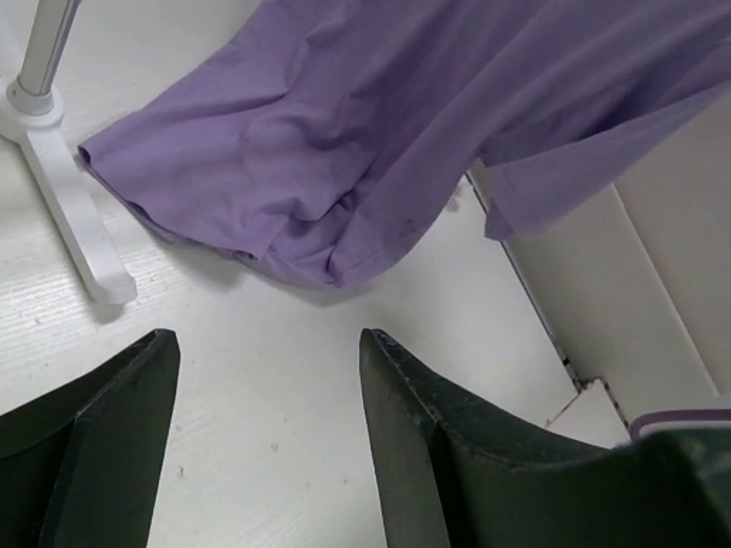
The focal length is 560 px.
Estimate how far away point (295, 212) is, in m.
0.585
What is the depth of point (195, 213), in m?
0.535
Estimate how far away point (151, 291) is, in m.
0.487
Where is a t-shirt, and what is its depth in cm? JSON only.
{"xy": [412, 56], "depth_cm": 56.5}
